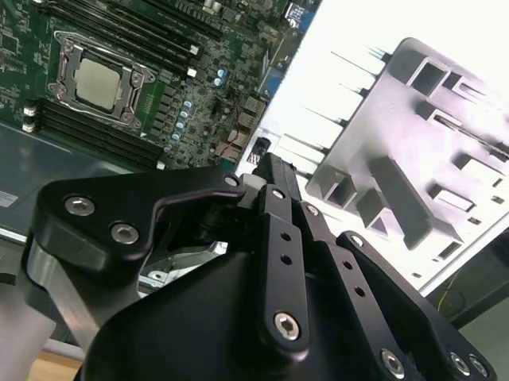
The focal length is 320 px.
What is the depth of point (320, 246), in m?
0.103
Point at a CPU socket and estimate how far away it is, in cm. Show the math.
Position in the image: (99, 83)
Endpoints: (86, 113), (108, 46)
Span in the image = √((108 − 86)² + (113 − 46)²) = 71 px
Actual span ≈ 7.7 cm
Depth = focal length × actual span / span in the image = 320 × 7.7 / 71 = 34.7 cm
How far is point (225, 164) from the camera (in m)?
0.373
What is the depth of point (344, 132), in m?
0.364
